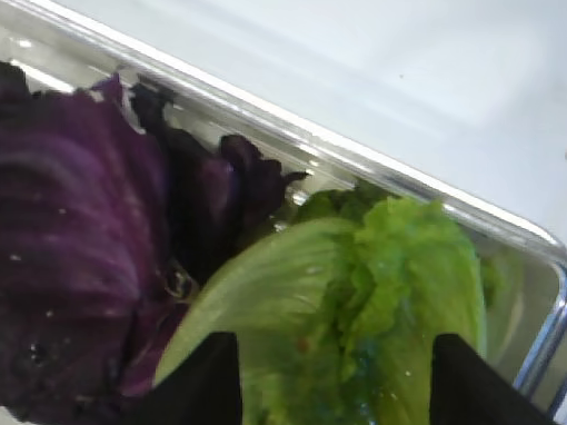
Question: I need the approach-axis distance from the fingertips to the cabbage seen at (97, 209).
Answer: about 2.9 cm

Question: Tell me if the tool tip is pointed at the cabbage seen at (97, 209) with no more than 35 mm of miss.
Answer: nope

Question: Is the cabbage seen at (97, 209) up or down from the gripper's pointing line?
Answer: up

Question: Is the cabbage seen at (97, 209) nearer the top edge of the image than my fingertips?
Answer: yep

